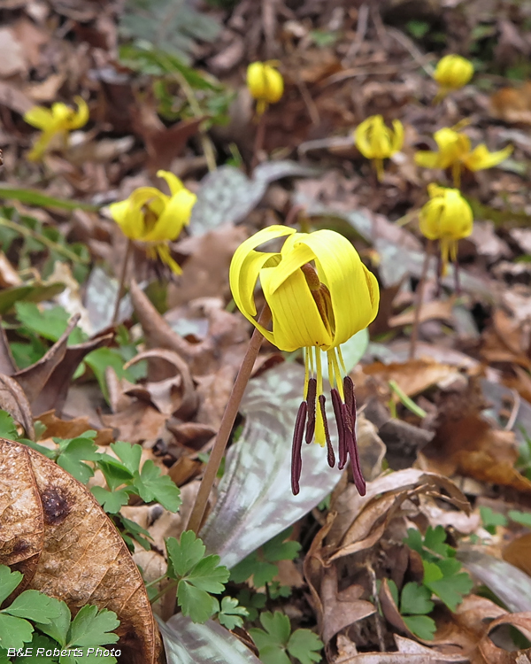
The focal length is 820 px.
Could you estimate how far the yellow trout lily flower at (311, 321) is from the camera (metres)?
0.167 m
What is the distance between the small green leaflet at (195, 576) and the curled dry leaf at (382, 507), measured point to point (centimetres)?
6.2 cm
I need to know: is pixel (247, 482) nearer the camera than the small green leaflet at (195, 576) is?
Nope
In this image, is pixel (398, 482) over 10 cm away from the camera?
Yep
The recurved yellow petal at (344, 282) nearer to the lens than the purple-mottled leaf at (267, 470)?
Yep
